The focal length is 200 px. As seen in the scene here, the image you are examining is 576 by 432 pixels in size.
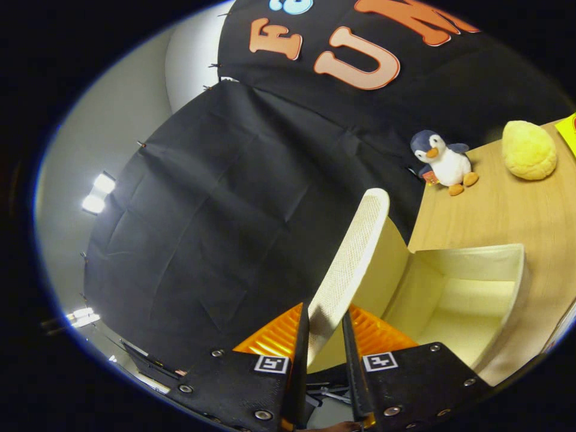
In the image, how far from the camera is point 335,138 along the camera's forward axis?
2.890ft

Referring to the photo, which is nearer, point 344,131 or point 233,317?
point 233,317

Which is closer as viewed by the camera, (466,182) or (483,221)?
(483,221)

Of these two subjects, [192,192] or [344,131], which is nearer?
[192,192]

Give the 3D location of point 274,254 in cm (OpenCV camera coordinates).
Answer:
(-5.4, 16.4, 73.1)

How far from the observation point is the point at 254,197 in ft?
2.55

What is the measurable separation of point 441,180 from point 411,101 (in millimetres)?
388

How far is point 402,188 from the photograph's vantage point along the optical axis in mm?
902

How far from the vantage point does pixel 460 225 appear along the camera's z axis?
36.4 cm

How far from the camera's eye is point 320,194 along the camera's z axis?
0.84 meters

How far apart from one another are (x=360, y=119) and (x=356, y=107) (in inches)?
3.08

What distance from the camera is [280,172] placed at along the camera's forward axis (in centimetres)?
82.4

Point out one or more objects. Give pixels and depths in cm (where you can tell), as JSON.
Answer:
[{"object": "pale wooden desk", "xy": [531, 210]}, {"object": "plush penguin", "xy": [442, 161], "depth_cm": 39.6}, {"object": "storage box", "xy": [501, 264]}]

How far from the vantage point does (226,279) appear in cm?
66.7

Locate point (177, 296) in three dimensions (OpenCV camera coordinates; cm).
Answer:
(-43.8, 33.3, 60.5)

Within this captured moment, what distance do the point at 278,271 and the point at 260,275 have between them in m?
0.07

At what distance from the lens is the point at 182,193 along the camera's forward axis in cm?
72.2

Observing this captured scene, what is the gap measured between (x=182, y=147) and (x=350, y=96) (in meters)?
0.80
